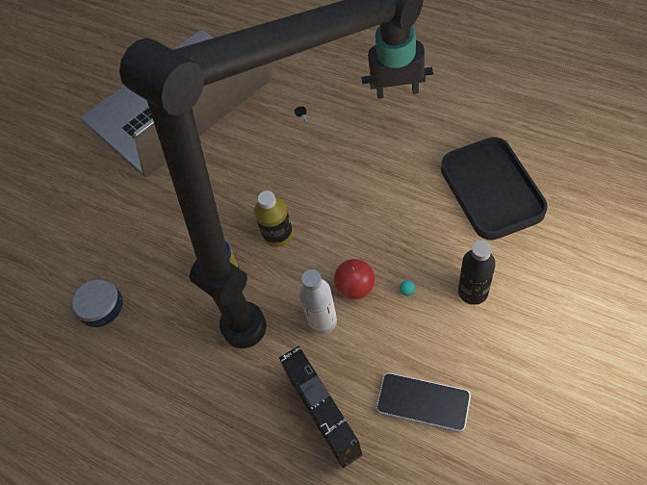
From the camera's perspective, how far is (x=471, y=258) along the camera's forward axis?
1062 mm

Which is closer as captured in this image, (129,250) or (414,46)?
(414,46)

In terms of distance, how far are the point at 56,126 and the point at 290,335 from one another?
2.425 ft

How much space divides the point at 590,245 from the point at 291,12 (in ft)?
2.85

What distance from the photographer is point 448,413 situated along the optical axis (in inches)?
41.84

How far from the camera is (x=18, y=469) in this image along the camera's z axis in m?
1.10

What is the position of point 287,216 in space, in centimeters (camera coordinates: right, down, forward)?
(-6.5, -4.6, 121.4)

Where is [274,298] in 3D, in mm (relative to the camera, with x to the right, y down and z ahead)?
(-87, 101, 1207)

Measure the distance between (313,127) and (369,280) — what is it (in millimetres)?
408

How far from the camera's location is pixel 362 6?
35.40 inches

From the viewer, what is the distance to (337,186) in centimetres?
131.7

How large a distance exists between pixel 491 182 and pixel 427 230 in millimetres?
161

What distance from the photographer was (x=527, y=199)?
1.25 meters

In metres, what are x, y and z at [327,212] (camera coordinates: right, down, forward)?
(0.008, -0.058, 1.289)

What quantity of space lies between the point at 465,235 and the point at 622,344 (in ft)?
1.05

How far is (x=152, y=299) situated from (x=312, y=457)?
1.362 feet

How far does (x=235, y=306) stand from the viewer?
106.1 centimetres

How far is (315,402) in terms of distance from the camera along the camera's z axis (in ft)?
3.31

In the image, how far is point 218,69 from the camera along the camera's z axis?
73.2cm
